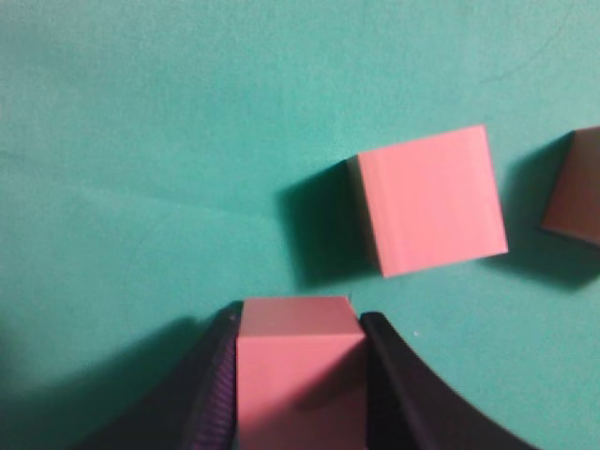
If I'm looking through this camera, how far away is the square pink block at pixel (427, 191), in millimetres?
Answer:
It's 108 mm away.
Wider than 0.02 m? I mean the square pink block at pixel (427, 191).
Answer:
yep
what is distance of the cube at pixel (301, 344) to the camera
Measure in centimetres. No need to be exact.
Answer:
Roughly 10 cm.
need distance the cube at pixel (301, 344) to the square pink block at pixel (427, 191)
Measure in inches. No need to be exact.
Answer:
Straight line: 2 in.
